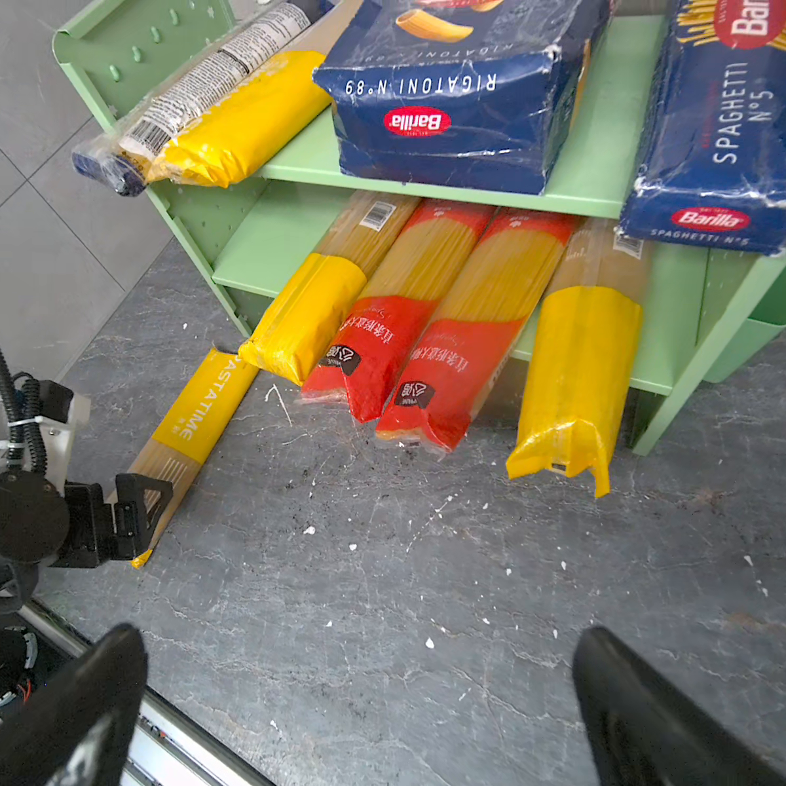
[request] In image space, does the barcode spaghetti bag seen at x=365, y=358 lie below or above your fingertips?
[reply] Above
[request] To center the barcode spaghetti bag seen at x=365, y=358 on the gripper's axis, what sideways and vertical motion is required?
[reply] 0.4 centimetres to the left and 5.3 centimetres down
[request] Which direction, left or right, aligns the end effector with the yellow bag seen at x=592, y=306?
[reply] Right
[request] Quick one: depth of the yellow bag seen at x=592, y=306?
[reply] 35.1 centimetres
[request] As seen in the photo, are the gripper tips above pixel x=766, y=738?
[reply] Yes
